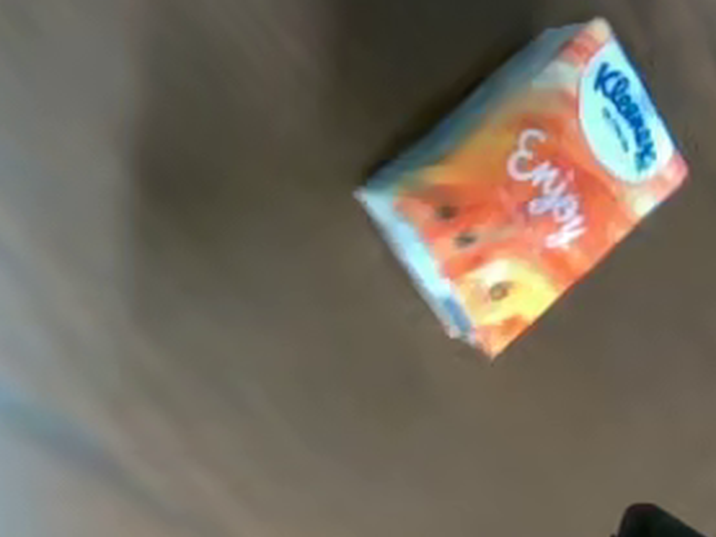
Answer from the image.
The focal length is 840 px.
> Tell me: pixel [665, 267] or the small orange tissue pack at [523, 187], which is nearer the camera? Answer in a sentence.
Comparing pixel [665, 267] and the small orange tissue pack at [523, 187], the smaller distance from the camera belongs to the small orange tissue pack at [523, 187].
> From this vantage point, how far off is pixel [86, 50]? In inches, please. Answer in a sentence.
Looking through the camera, pixel [86, 50] is about 7.5 inches away.
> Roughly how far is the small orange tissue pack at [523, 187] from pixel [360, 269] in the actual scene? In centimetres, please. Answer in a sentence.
The 3D distance between the small orange tissue pack at [523, 187] and pixel [360, 269] comes to 4.8 centimetres.
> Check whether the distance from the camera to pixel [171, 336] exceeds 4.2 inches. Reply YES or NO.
YES
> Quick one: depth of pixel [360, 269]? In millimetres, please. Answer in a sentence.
The depth of pixel [360, 269] is 224 millimetres.
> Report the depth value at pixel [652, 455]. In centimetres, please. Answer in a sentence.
From the viewpoint of this photo, pixel [652, 455] is 27.0 centimetres away.
